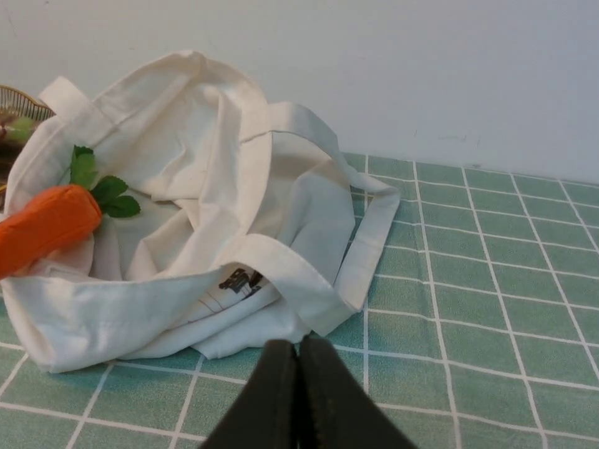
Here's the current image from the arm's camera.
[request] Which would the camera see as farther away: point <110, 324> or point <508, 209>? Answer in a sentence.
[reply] Point <508, 209> sits farther back.
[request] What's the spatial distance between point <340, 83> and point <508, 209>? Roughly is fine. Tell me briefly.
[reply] Looks like 195 millimetres.
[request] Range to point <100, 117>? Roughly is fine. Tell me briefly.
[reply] Estimated at 396 millimetres.
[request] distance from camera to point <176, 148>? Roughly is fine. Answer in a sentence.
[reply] The depth is 436 millimetres.
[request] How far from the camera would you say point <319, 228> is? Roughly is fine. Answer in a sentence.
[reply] It's roughly 423 millimetres from the lens.
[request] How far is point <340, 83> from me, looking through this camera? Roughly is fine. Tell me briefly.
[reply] 548 millimetres from the camera.
